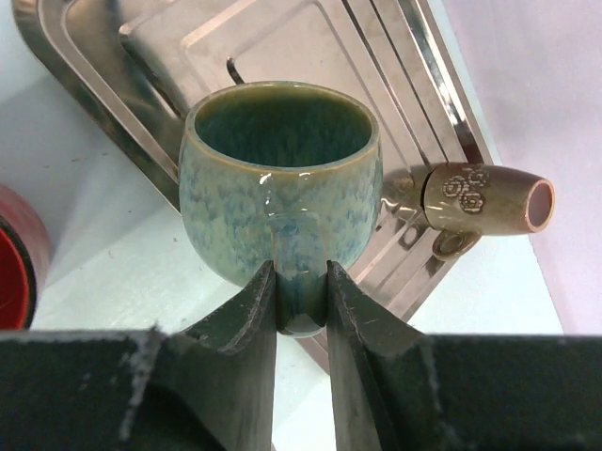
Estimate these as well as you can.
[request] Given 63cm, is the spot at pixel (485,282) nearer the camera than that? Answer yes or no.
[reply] yes
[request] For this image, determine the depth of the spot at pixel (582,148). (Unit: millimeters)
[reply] 332mm
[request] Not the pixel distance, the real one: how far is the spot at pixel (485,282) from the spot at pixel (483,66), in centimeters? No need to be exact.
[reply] 22cm
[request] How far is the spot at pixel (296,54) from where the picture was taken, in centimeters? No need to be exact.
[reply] 26cm
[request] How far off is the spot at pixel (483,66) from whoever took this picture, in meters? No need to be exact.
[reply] 0.35m
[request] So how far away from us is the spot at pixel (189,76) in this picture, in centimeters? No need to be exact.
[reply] 23cm
